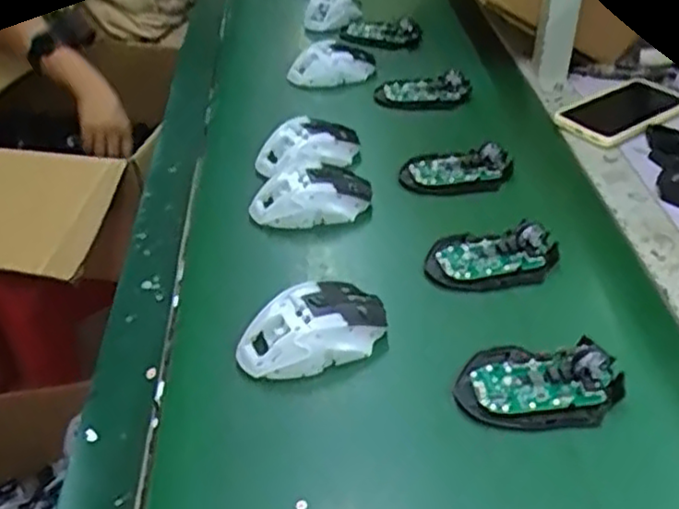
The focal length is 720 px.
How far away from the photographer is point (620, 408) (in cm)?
49.7

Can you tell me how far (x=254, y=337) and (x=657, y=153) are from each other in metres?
0.495

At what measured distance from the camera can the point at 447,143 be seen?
80.6cm

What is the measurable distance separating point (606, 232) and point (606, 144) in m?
0.148

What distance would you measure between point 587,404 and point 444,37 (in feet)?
2.147

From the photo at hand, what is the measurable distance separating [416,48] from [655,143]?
13.97 inches

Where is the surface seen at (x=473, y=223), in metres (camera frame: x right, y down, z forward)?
(0.132, -0.030, 0.705)

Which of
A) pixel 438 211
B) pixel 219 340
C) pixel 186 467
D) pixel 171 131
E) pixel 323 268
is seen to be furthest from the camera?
pixel 171 131

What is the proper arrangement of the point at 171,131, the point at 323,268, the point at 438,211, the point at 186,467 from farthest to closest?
the point at 171,131
the point at 438,211
the point at 323,268
the point at 186,467

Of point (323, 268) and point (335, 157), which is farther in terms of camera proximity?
point (335, 157)

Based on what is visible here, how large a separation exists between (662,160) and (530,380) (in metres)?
0.373

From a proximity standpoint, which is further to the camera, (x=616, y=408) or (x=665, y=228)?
(x=665, y=228)

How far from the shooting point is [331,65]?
35.50 inches

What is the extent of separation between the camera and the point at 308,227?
66.5 centimetres

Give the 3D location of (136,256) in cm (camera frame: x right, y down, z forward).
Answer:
(-17.7, 0.2, 62.8)

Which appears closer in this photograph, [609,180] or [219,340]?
[219,340]

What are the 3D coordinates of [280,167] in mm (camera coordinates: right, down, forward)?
(-60, -89, 730)

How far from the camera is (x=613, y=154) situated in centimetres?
76.9

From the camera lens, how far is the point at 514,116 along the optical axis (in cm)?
84.8

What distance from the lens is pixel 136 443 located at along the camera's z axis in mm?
489

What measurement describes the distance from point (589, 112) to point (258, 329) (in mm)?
515

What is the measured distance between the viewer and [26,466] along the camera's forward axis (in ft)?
3.665

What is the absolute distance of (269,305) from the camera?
0.543 meters
